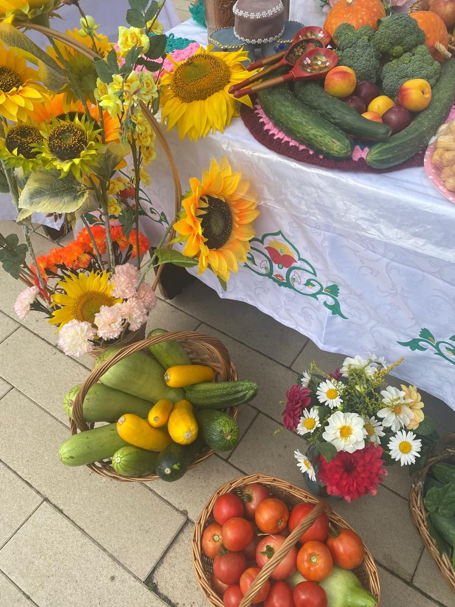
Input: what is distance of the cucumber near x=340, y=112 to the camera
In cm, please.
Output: 115.9 centimetres
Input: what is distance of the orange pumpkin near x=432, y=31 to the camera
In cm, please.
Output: 122.5 centimetres
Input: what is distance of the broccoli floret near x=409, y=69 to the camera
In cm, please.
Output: 117.5 centimetres
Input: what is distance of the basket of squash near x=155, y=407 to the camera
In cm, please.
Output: 151.2 centimetres
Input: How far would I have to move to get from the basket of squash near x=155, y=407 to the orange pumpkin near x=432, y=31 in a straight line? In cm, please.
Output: 107.6 centimetres
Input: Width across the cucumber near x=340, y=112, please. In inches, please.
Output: 1.8 inches
